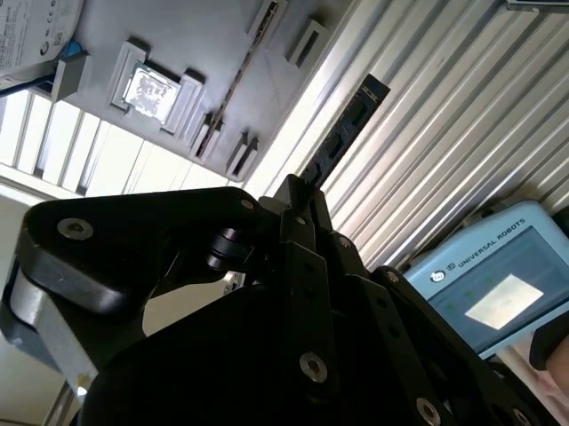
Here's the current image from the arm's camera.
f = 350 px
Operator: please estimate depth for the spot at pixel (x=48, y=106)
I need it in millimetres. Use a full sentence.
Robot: The spot at pixel (x=48, y=106) sits 300 mm from the camera.
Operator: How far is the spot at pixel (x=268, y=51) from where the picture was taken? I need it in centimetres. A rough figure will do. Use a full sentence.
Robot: Looking through the camera, the spot at pixel (x=268, y=51) is about 28 cm away.
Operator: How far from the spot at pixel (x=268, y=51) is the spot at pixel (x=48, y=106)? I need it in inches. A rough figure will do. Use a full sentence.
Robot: The distance separating the spot at pixel (x=48, y=106) and the spot at pixel (x=268, y=51) is roughly 8 in.
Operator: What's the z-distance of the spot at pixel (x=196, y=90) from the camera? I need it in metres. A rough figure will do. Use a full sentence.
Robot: From the lens, the spot at pixel (x=196, y=90) is about 0.29 m away.
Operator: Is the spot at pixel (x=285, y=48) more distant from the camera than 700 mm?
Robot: No
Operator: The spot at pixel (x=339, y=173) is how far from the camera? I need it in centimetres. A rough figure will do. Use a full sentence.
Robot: Looking through the camera, the spot at pixel (x=339, y=173) is about 35 cm away.
